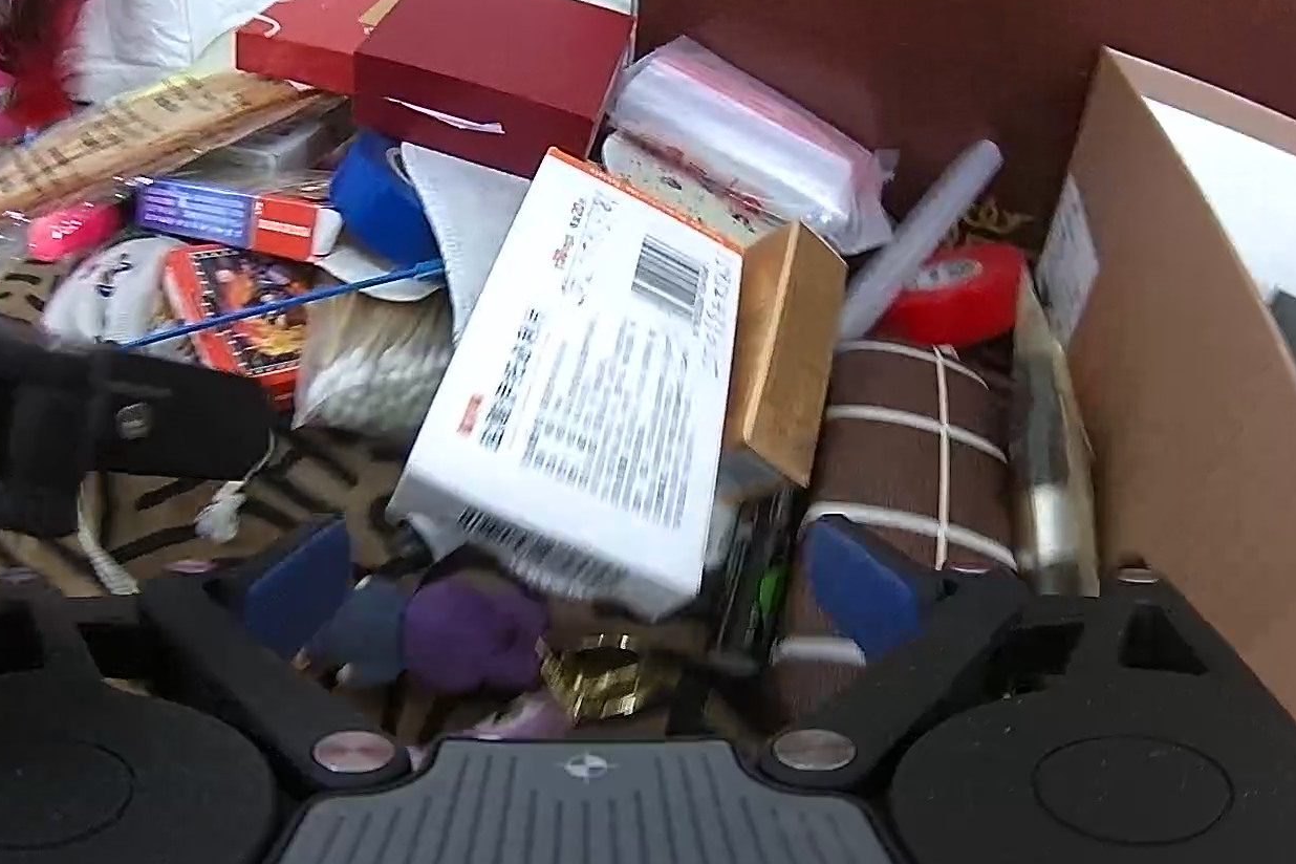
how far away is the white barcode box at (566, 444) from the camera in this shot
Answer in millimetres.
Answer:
170 mm
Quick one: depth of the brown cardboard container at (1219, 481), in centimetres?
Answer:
12.3 cm
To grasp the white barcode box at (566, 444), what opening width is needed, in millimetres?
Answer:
67 mm
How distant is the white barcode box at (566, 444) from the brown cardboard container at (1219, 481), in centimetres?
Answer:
14.5 cm
